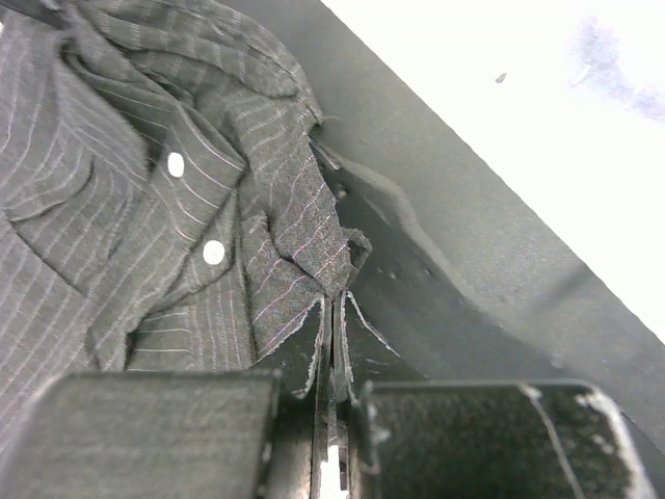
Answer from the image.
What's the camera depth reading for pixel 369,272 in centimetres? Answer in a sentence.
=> That's 21 centimetres.
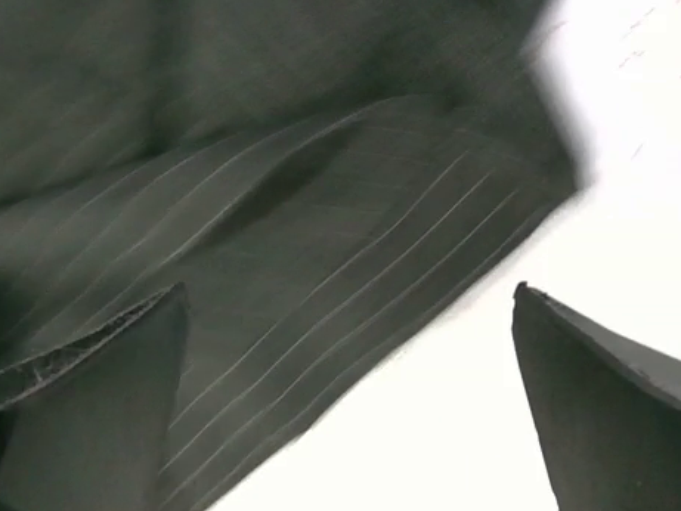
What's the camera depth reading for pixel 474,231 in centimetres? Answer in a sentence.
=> That's 24 centimetres.
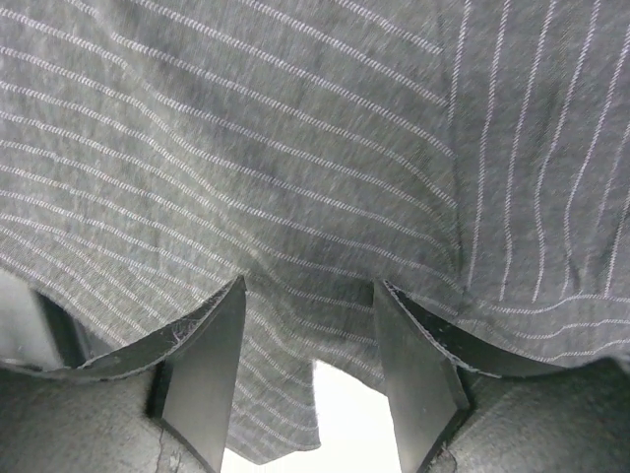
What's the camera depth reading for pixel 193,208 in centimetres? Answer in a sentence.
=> That's 15 centimetres.
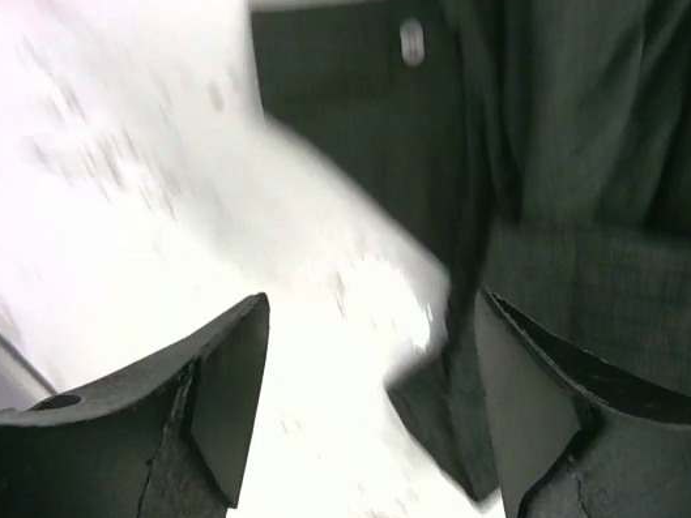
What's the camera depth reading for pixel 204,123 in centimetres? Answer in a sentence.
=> That's 27 centimetres.
